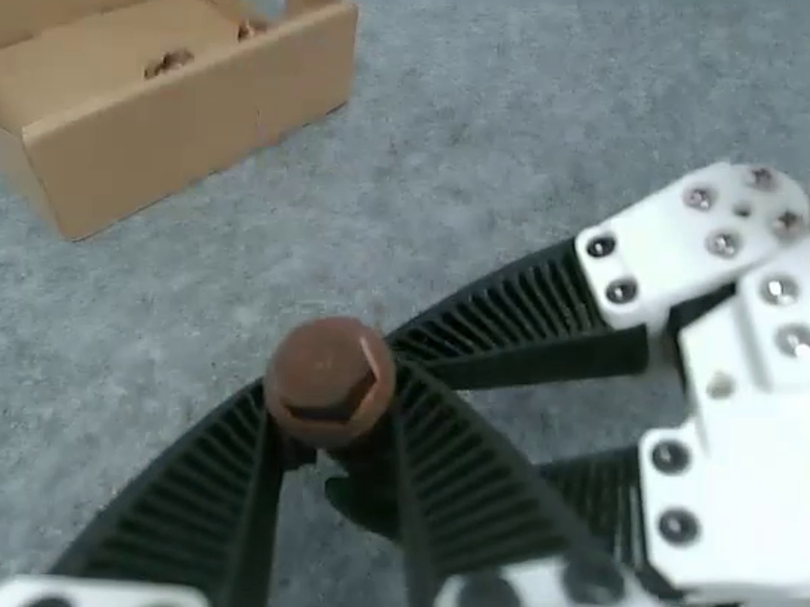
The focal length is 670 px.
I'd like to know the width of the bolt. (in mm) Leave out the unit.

23

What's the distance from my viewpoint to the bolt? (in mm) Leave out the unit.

115

